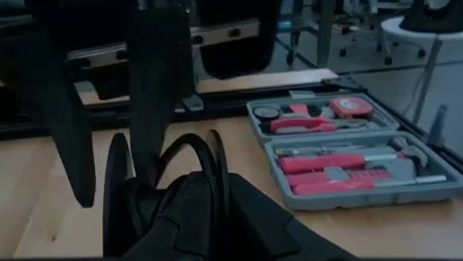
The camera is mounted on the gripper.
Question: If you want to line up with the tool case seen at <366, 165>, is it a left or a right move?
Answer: Right.

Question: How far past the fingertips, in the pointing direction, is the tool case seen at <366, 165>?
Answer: 28.1 centimeters.

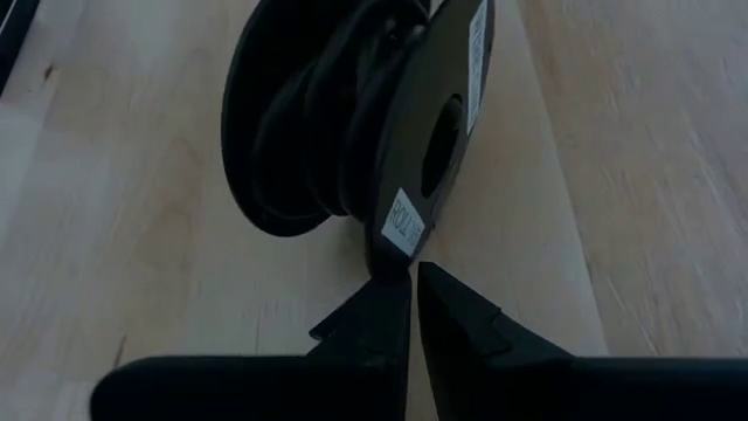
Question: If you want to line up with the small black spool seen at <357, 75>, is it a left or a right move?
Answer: Left.

